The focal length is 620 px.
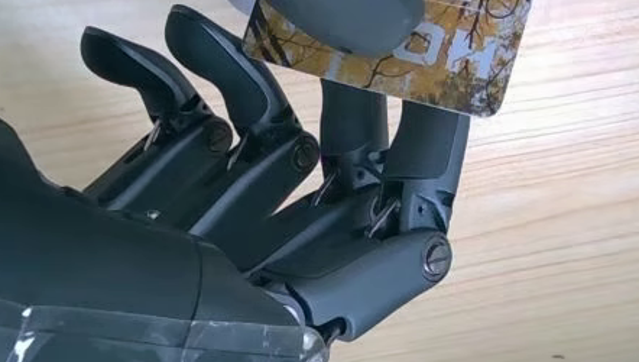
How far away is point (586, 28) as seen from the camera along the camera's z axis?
0.20 meters

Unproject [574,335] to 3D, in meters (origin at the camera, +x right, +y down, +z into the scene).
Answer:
(0.121, 0.073, 0.288)

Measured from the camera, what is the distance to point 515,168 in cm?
23.7

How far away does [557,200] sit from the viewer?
24.5cm

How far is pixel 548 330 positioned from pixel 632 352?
0.05 m

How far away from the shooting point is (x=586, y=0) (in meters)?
0.20

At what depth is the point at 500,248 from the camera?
0.853 ft

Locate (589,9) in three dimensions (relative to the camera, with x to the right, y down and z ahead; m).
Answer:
(0.092, -0.059, 0.200)

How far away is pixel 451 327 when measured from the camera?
28.7cm

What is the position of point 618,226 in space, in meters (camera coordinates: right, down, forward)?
(0.126, 0.020, 0.251)

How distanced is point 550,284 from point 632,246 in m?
0.04

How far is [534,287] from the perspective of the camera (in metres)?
0.27

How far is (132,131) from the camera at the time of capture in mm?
244

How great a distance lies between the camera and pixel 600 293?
0.27 m
